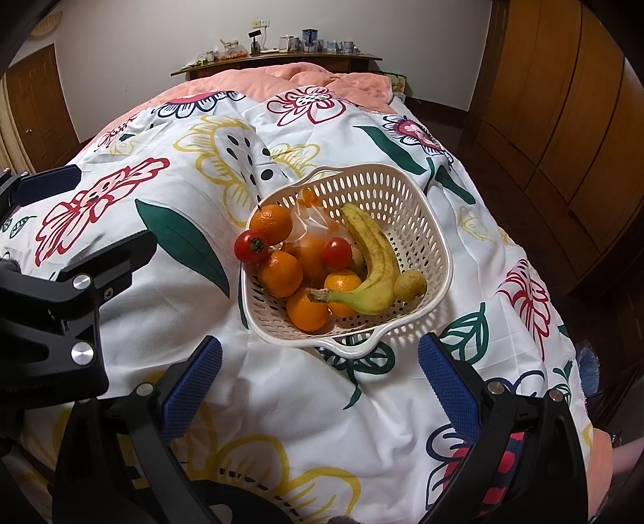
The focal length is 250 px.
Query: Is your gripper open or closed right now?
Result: Open
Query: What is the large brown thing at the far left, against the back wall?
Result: A wooden door
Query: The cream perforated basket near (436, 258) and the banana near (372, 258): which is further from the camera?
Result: banana
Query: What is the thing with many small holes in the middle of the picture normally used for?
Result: Holding or carrying items
